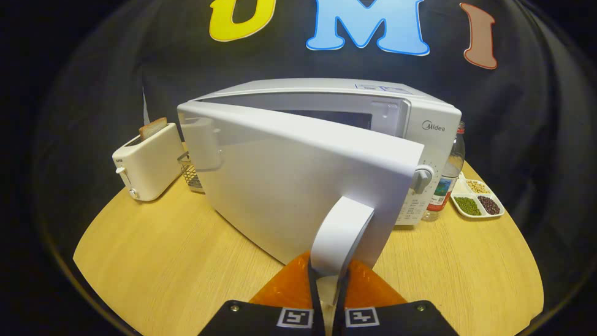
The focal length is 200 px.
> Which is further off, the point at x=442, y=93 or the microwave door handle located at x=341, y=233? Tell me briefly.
Looks like the point at x=442, y=93.
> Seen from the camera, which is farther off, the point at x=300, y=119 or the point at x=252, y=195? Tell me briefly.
The point at x=252, y=195, by depth.
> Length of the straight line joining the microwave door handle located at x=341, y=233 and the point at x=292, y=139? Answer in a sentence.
That's roughly 7.1 cm.
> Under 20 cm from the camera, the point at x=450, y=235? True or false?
False
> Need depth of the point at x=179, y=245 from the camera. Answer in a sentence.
That's 32.7 cm.
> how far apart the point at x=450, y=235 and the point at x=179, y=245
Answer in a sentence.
I'd say 52.8 cm.
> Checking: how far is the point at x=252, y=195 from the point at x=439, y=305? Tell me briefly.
30.8 cm or so.
